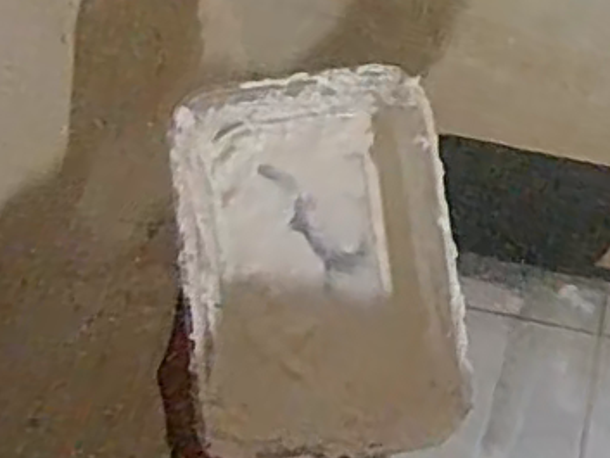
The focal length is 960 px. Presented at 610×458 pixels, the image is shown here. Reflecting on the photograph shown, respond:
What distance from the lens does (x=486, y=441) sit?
4.557ft

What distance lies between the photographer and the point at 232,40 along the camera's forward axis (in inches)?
31.05

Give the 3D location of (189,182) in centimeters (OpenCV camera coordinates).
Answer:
(-5.0, -2.1, 43.2)

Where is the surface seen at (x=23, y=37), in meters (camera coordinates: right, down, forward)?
(-0.144, -0.099, 0.512)

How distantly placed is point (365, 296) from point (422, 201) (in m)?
0.05

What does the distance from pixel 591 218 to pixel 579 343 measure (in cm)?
18.1

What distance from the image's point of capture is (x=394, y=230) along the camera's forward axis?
1.528 ft

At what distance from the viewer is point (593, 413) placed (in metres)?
1.35

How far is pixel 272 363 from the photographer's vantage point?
0.45 metres

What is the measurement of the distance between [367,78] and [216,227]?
102 mm

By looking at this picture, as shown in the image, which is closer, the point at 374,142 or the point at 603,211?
the point at 374,142

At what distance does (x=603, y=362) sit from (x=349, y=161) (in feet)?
3.28

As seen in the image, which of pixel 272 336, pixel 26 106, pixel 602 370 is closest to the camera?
pixel 272 336

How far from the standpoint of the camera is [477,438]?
139.4cm

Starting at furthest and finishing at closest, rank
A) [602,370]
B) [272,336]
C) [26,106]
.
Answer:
[602,370], [26,106], [272,336]

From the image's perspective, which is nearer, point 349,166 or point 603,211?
point 349,166

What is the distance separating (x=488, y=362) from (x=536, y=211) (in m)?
0.23

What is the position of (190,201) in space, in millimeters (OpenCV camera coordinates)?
(-49, -12, 433)

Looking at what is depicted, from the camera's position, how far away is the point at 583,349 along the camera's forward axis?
1.37m

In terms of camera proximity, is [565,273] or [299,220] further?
[565,273]

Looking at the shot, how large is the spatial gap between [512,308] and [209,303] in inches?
41.45

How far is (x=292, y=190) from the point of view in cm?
47.1

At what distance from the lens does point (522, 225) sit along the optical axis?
1.42 m
